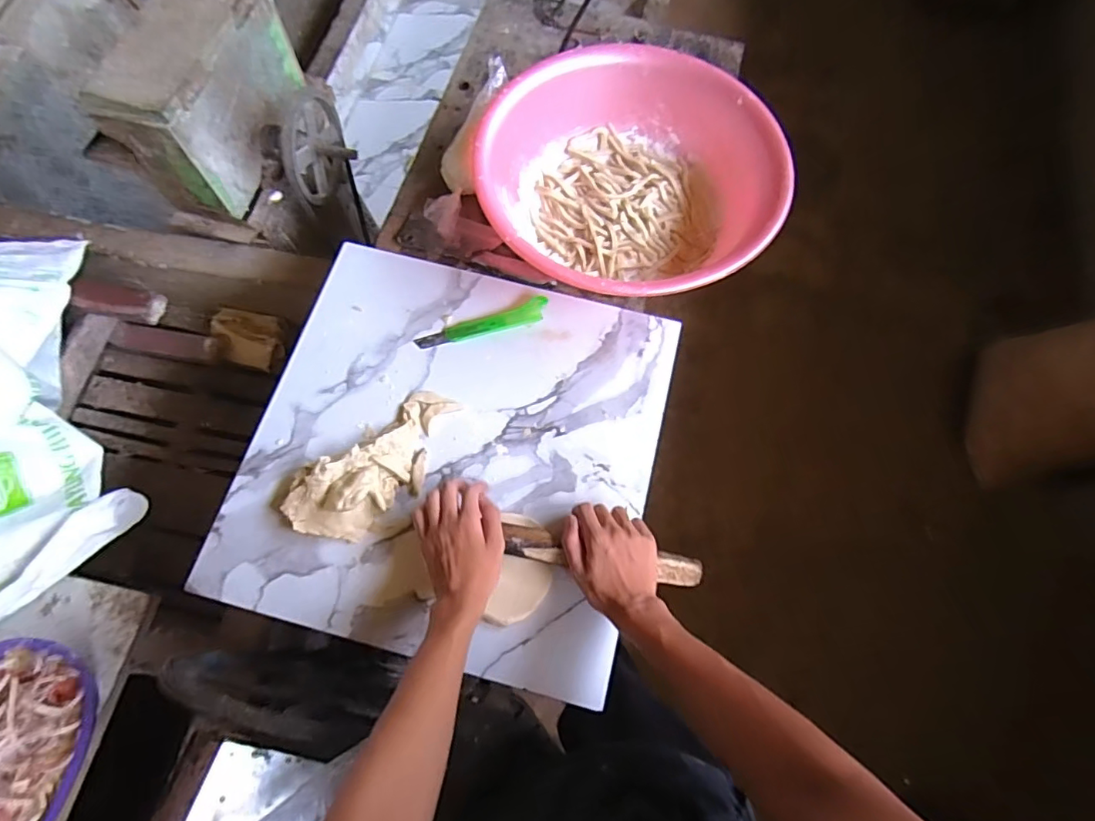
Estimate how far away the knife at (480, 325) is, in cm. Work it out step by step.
Opposite edges: (417, 347), (547, 302)
True size across the line of sight ≈ 18.8 cm
Apparent size = √((547 − 417)² + (347 − 302)²) = 138 px
Focal length ≈ 540 px
Distance = focal length × true size / apparent size = 540 × 18.8 / 138 = 73.6 cm
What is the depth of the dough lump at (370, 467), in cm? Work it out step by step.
Opposite edges: (290, 525), (461, 408)
True size across the line of sight ≈ 25.2 cm
Apparent size = √((461 − 290)² + (525 − 408)²) = 207 px
Distance = focal length × true size / apparent size = 540 × 25.2 / 207 = 65.7 cm
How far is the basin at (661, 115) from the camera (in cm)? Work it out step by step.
Opposite edges: (470, 165), (794, 165)
True size across the line of sight ≈ 46.0 cm
Apparent size = 794 − 470 = 324 px
Distance = focal length × true size / apparent size = 540 × 46.0 / 324 = 76.7 cm
